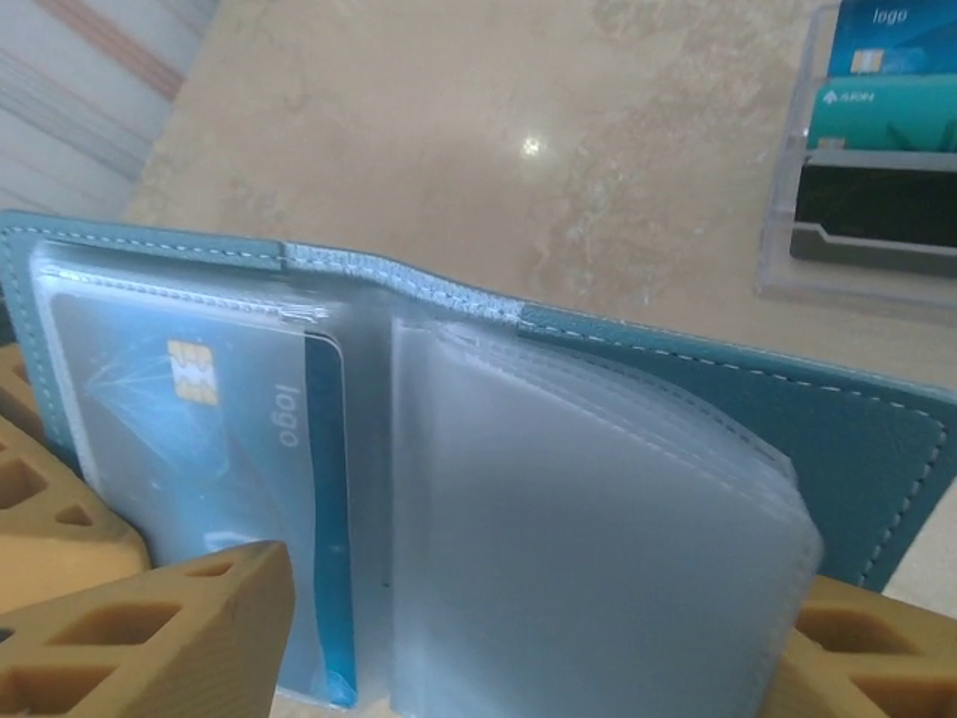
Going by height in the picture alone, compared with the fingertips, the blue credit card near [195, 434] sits higher.
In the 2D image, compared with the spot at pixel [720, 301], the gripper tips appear lower.
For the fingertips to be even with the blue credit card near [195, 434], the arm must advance 16 millimetres.
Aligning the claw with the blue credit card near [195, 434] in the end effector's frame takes 50 millimetres left and 14 millimetres up.
